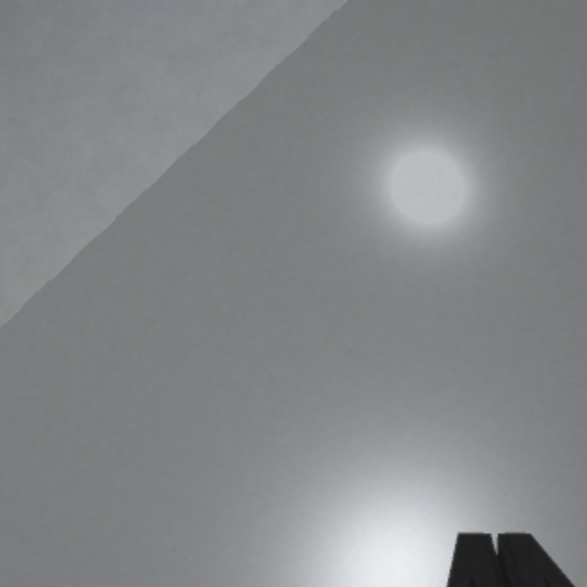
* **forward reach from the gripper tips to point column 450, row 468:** 0.128 metres
